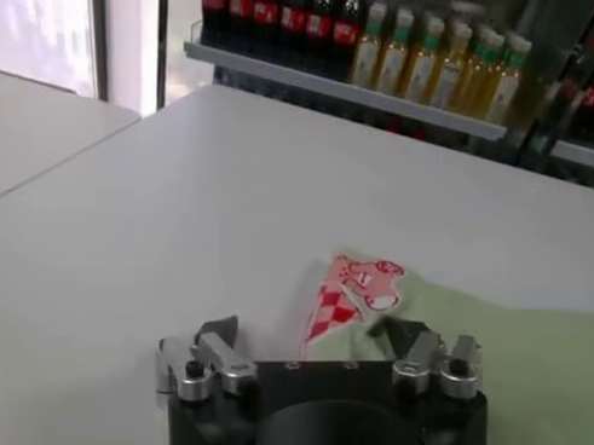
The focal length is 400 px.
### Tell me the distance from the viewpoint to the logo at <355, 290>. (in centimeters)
Maybe 27.1 centimeters.

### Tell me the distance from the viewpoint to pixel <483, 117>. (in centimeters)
Maybe 105.9 centimeters.

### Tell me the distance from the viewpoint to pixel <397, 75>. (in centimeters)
Maybe 104.9 centimeters.

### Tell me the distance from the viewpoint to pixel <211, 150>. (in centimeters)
Maybe 43.0 centimeters.

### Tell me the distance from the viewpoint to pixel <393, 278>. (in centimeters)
Maybe 29.3 centimeters.

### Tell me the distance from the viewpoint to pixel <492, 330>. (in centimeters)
Maybe 28.1 centimeters.

